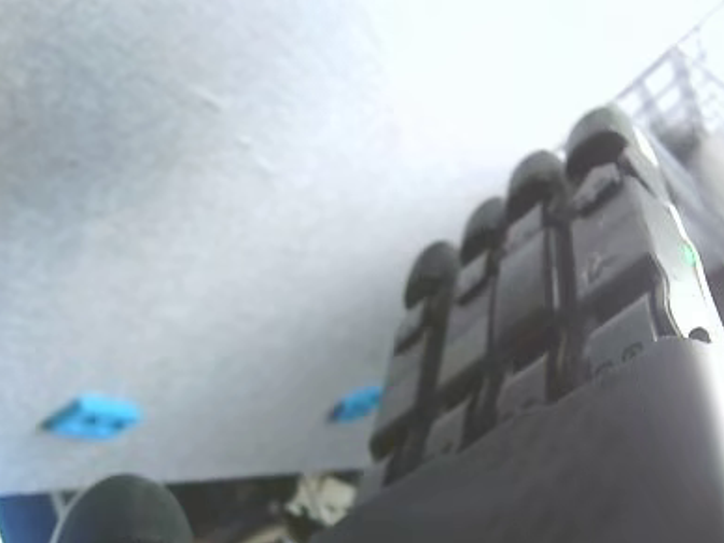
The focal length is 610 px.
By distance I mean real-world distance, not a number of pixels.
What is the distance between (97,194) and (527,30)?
0.188 m

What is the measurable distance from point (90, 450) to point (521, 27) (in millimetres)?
343

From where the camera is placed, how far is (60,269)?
0.261 meters

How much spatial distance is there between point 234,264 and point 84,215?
7.8 cm

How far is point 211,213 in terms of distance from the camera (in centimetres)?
27.5

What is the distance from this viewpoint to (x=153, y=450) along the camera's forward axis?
440mm

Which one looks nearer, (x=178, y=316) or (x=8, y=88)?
(x=8, y=88)

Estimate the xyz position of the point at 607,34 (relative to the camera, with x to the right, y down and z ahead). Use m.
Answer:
(0.120, -0.115, 0.305)

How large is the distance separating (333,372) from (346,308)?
102 mm

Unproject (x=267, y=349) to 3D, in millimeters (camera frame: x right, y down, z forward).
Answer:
(-60, 51, 400)

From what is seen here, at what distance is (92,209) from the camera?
0.801ft

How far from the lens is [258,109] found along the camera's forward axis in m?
0.242

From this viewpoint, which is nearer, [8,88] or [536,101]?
[8,88]

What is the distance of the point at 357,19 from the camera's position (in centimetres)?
23.2

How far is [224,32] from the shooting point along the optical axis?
21.3cm

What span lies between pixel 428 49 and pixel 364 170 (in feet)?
0.206

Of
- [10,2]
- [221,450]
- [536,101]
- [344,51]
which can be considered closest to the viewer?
[10,2]

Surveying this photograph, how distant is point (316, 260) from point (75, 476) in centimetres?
22.4

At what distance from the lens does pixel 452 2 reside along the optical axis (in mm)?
246

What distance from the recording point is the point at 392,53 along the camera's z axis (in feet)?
0.823

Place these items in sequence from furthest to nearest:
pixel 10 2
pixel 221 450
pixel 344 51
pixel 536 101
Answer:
pixel 221 450 > pixel 536 101 > pixel 344 51 > pixel 10 2

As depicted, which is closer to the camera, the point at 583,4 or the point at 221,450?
the point at 583,4

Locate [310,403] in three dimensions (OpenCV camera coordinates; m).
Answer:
(-0.044, 0.112, 0.518)
